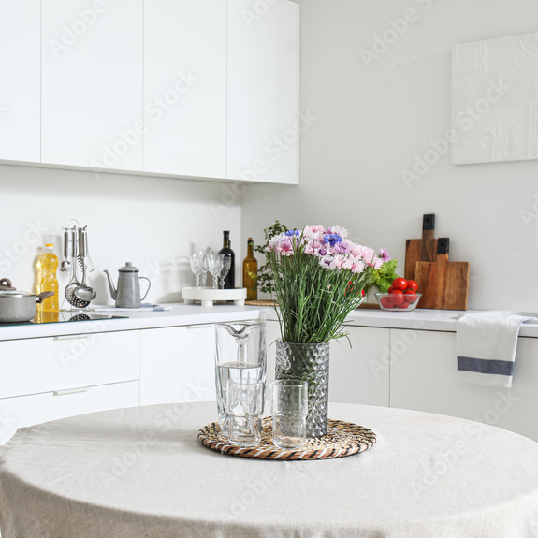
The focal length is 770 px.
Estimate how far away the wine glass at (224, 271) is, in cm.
399.2
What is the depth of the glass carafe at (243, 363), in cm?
149.2
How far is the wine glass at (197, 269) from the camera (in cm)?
394.3
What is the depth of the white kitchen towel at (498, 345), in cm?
285.9
